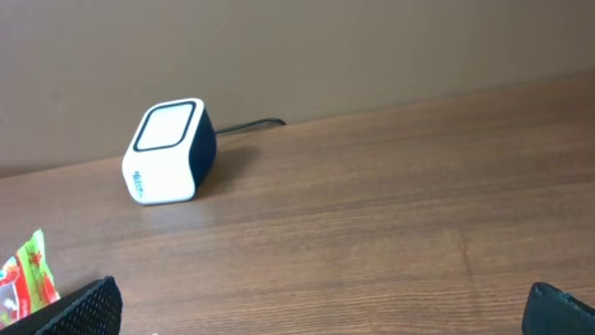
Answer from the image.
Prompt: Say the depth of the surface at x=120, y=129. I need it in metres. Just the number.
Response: 0.673

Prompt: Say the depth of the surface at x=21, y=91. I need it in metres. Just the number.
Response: 0.655

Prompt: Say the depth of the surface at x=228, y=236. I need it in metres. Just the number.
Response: 0.431

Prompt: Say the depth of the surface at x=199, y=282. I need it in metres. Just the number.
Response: 0.382

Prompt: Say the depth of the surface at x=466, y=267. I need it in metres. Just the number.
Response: 0.316

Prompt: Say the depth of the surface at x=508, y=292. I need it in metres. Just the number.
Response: 0.287

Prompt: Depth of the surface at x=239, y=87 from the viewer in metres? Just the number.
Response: 0.613

